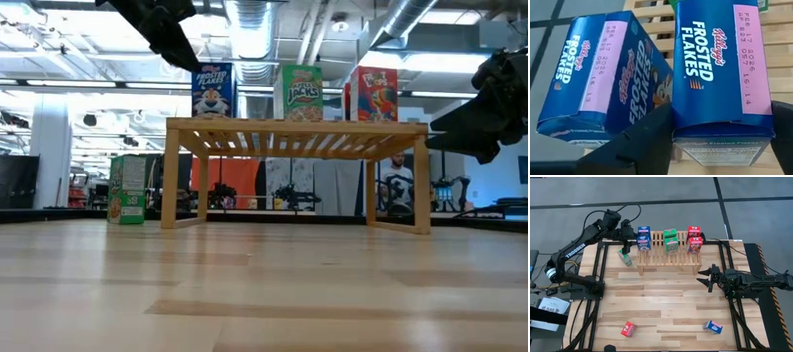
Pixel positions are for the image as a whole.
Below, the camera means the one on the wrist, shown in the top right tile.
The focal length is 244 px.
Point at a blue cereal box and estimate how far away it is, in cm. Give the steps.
Pixel: (722, 77)
Edge pixels: (672, 81), (767, 77)
Apparent size = sqrt((767 - 672)^2 + (81 - 77)^2) = 95 px
Actual size: about 3.9 cm
Distance from the camera = focal length * actual size / apparent size = 244 * 3.9 / 95 = 10.0 cm
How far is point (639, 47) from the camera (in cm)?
15.2
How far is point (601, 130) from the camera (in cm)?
11.6
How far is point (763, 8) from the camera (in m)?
0.274
